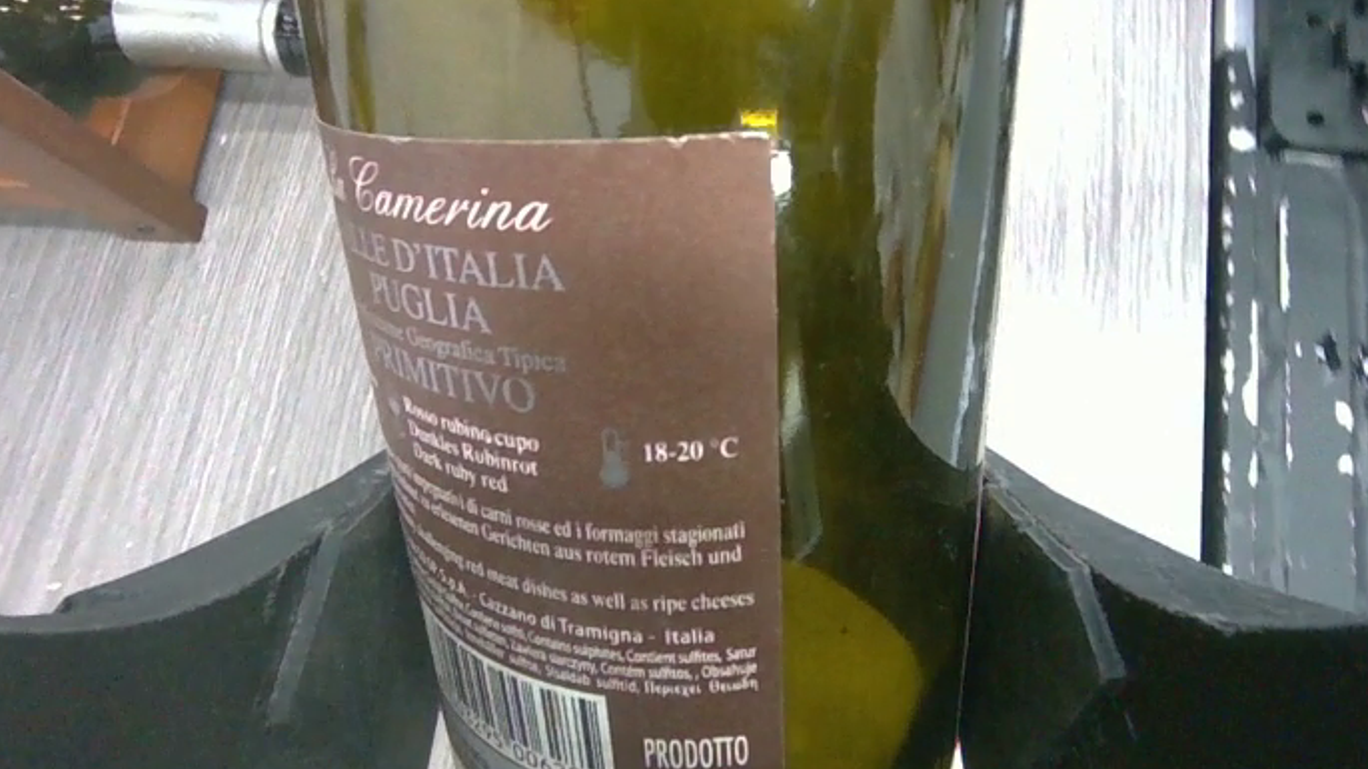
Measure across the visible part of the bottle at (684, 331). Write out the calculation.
Real size ≈ 6.2 cm
Edges: (362, 331), (989, 331)
Size in pixels = 989 − 362 = 627 px
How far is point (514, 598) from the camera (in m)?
0.081
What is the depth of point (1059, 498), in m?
0.106
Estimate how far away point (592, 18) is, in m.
0.062
